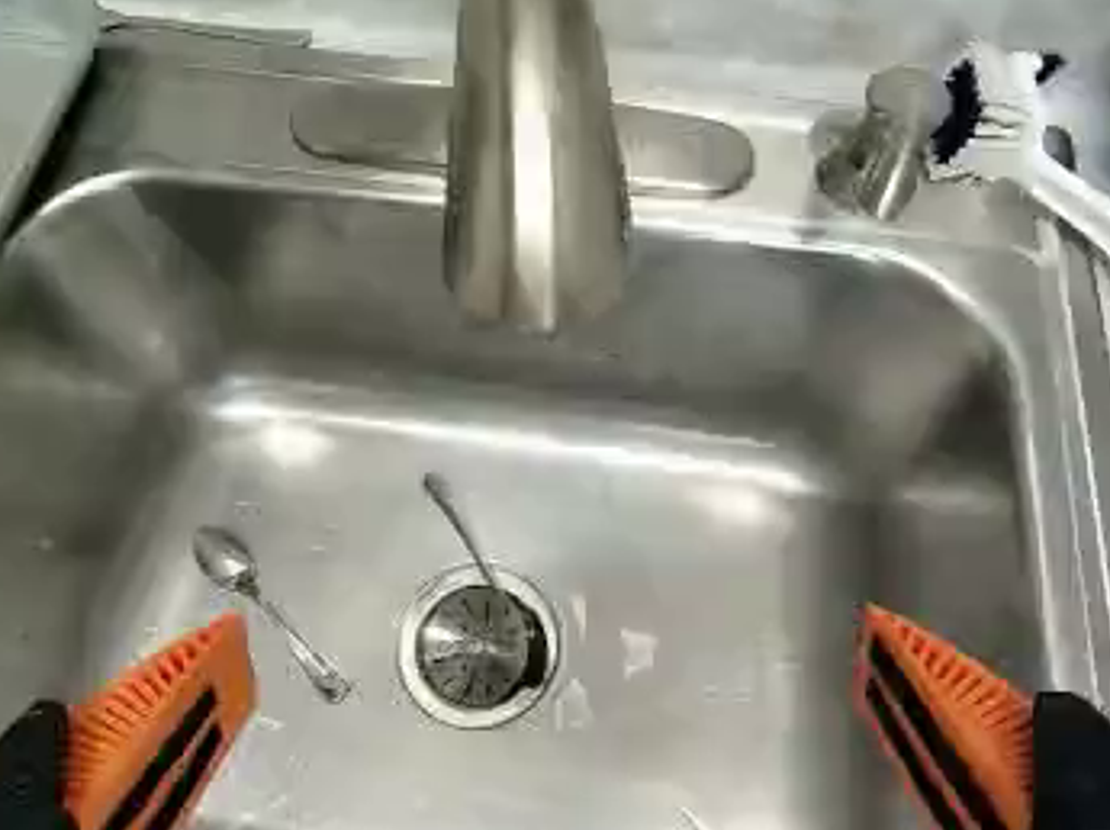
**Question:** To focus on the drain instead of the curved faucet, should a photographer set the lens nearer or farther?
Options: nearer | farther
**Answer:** farther

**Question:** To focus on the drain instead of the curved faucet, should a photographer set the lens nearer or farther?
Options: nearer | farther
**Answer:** farther

